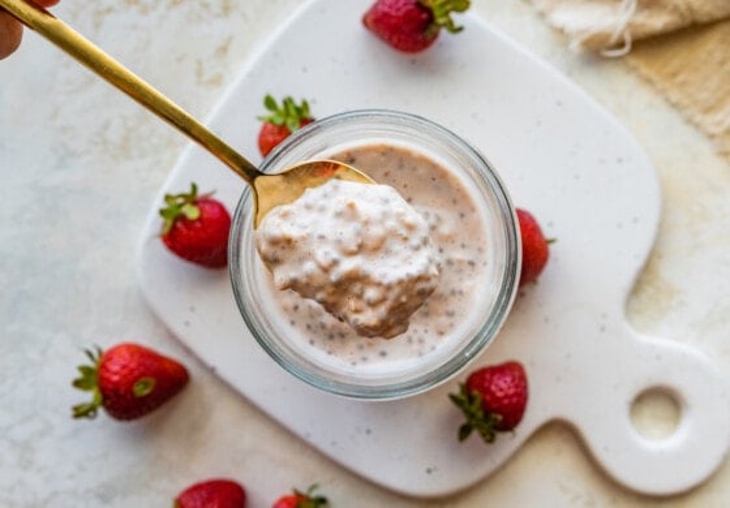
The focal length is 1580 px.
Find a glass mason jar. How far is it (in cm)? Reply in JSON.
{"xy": [425, 344], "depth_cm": 49.6}
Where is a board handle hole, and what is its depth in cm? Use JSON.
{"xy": [656, 413], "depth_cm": 53.7}
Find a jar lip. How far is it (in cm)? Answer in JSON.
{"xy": [416, 379], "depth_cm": 49.2}
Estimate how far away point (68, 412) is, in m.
0.54
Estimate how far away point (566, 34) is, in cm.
54.0
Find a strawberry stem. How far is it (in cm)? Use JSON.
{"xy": [89, 386], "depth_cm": 52.9}
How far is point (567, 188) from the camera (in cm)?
52.9
